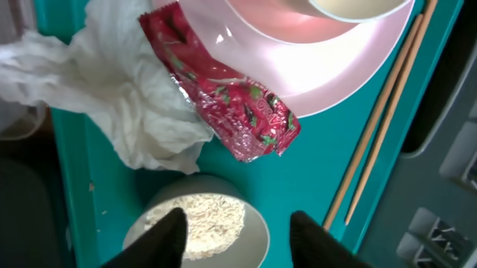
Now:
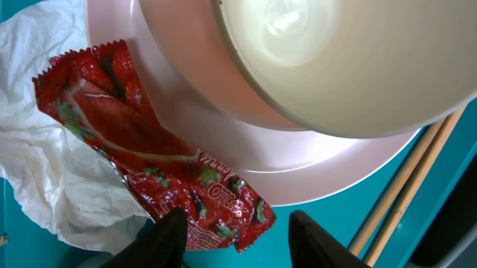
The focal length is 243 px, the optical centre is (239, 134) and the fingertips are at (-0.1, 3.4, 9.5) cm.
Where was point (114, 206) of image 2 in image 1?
[180, 136]
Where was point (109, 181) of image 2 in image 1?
[176, 116]
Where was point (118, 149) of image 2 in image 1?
[198, 75]
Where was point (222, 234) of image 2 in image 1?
[266, 142]
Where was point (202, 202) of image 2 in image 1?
[253, 113]
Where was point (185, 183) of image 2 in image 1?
[240, 99]
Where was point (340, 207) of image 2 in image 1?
[345, 116]
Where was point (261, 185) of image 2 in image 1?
[287, 103]
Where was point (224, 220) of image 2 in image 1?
[266, 131]
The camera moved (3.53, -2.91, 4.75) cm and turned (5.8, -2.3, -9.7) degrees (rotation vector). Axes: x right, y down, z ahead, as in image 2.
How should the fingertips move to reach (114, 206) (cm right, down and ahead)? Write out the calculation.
Match in image 1: (180, 136)
Lens distortion: small
Corrected for the turn = (180, 136) rotated by (-5.8, 2.3, 9.7) degrees = (188, 151)
Disparity in x = 188 − 114 = 74 px
Pixels from centre = 188 − 239 = -51 px
Depth = (focal length × move right − pixels from centre × move ahead) ÷ disparity = (243 × 3.53 − (-51) × 4.75) ÷ 74 = (857.79 − (-242.25)) ÷ 74 = 1100.04 ÷ 74 = 14.9 cm
Right of the camera ≈ -7.8 cm
Down from the camera ≈ 4.5 cm
From the fingertips = (right, down, depth) − fingertips = (-7.8, 4.5, 14.9) − (-0.1, 3.4, 9.5) = (-7.7, 1.1, 5.4) cm
If I closed now, would that point be between the fingertips? no
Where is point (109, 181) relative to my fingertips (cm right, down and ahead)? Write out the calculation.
Match in image 1: (176, 116)
Lens distortion: small
Corrected for the turn = (176, 116) rotated by (-5.8, 2.3, 9.7) degrees = (188, 131)
Disparity in x = 188 − 109 = 79 px
Pixels from centre = 188 − 239 = -51 px
Depth = (focal length × move right − pixels from centre × move ahead) ÷ disparity = (243 × 3.53 − (-51) × 4.75) ÷ 79 = (857.79 − (-242.25)) ÷ 79 = 1100.04 ÷ 79 = 13.9 cm
Right of the camera = (x − centre x) × depth ÷ focal length = (109 − 239) × 13.9 ÷ 243 = -7.4 cm
Down from the camera = (y − centre y) × depth ÷ focal length = (181 − 134) × 13.9 ÷ 243 = 2.7 cm
From the fingertips = (right, down, depth) − fingertips = (-7.4, 2.7, 13.9) − (-0.1, 3.4, 9.5) = (-7.3, -0.7, 4.4) cm
If I closed now, would that point be between the fingertips? no
